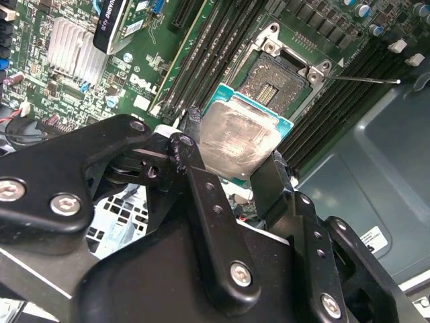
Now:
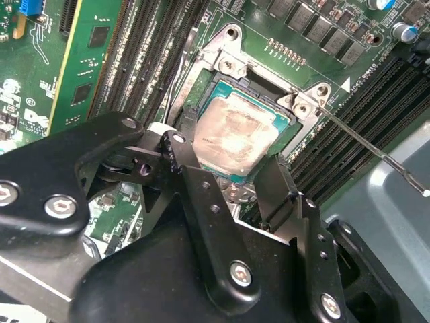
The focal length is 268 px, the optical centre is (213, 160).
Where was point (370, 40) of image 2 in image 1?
[355, 34]
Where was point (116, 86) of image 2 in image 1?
[198, 59]
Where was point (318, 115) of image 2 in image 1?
[323, 81]
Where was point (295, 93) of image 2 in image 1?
[310, 67]
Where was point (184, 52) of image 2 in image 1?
[243, 38]
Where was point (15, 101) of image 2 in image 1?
[126, 68]
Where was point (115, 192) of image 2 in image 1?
hidden
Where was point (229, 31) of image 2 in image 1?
[271, 27]
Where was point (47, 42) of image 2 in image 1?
[158, 29]
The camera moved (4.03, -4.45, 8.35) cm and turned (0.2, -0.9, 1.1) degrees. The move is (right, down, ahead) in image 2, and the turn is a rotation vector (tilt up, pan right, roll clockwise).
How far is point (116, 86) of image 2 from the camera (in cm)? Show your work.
In image 1: (198, 59)
Lens distortion: small
With the camera's turn undone = (198, 59) rotated by (-0.2, 0.9, -1.1) degrees = (200, 60)
Parallax in x = 200 - 116 = 84 px
Pixels from centre = 200 - 213 = -13 px
Depth = (focal length × move right - pixels from centre × move ahead) / parallax = (268 × 4.03 - (-13) × 8.35) / 84 = (1080.04 - (-108.55)) / 84 = 1188.59 / 84 = 14.1 cm
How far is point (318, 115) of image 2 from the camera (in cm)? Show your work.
In image 1: (323, 81)
Lens distortion: small
With the camera's turn undone = (323, 81) rotated by (-0.2, 0.9, -1.1) degrees = (326, 79)
Parallax in y = 79 - 115 = -36 px
Pixels from centre = 79 - 160 = -81 px
Depth = (focal length × move down - pixels from centre × move ahead) / parallax = (268 × (-4.45) - (-81) × 8.35) / (-36) = (-1192.6 - (-676.35)) / (-36) = -516.25 / (-36) = 14.3 cm
